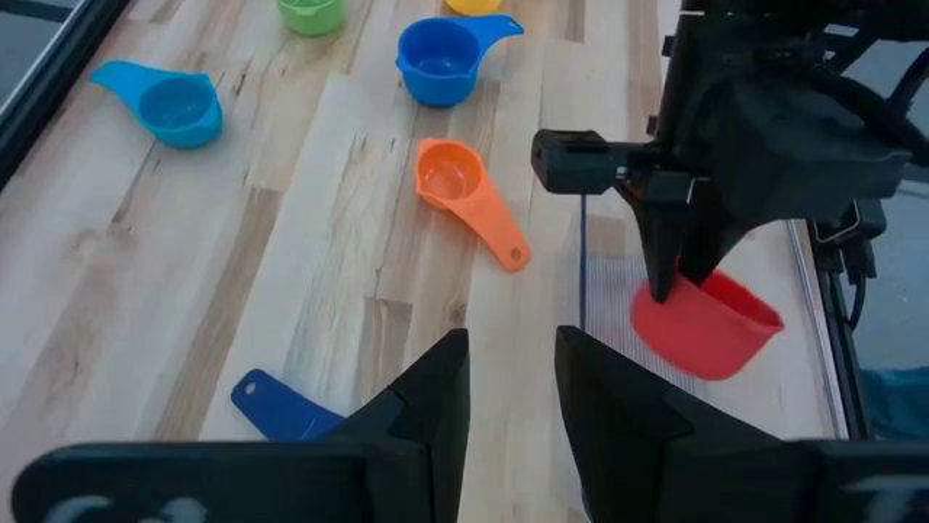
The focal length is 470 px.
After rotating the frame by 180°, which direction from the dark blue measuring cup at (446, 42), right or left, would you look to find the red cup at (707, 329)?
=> Left
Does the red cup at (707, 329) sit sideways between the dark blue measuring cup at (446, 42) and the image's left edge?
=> No
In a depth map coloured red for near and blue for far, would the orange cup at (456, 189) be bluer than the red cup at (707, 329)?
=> Yes
